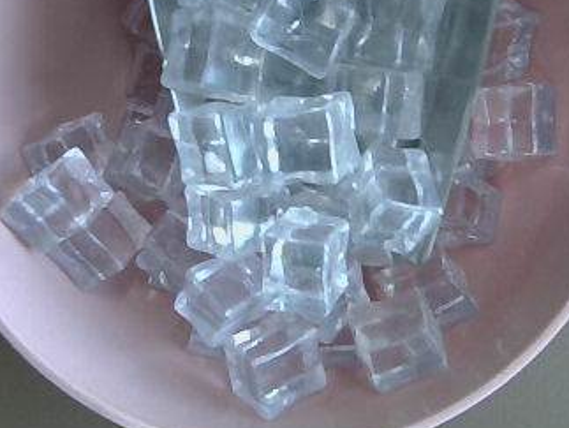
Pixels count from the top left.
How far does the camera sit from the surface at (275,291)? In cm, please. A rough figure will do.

around 24 centimeters

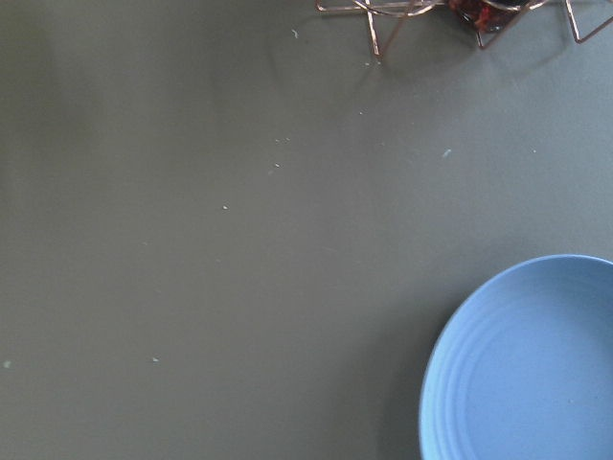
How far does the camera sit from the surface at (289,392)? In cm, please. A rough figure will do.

around 31 centimeters

